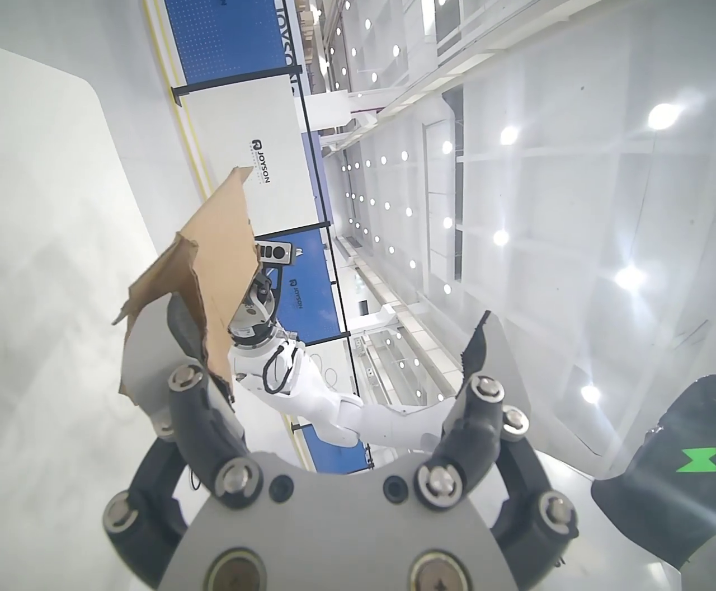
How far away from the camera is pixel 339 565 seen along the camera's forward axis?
0.150 ft

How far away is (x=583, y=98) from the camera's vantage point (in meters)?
3.115

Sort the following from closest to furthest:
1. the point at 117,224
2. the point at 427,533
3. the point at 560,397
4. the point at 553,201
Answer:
1. the point at 427,533
2. the point at 117,224
3. the point at 553,201
4. the point at 560,397

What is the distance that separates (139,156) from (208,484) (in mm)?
2202

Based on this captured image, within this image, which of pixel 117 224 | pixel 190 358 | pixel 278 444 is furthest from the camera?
pixel 278 444

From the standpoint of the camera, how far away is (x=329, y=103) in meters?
5.395

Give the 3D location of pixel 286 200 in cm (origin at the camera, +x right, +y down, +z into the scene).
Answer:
(-59.6, -107.4, 286.9)

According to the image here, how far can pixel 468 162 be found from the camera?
4.916 meters

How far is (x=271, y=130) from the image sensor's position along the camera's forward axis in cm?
258.2

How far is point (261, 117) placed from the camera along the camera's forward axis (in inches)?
99.53

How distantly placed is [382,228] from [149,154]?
6805 millimetres

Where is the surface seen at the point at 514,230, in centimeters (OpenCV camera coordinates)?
(291.4, -117.3, 441.8)

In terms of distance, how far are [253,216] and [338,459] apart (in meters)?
3.380

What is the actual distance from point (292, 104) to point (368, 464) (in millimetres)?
4499

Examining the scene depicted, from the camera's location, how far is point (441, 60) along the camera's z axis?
172.65 inches

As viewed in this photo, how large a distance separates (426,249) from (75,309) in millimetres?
6707

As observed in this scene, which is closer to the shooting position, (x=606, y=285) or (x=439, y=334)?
(x=606, y=285)

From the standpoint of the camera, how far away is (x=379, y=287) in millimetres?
7835

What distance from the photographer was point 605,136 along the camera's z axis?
3.024 metres

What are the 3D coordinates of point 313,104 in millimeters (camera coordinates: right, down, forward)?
(-583, -4007, 5339)

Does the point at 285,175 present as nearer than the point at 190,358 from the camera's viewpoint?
No

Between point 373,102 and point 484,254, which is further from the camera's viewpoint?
point 373,102

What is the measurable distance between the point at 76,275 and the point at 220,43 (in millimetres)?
3057
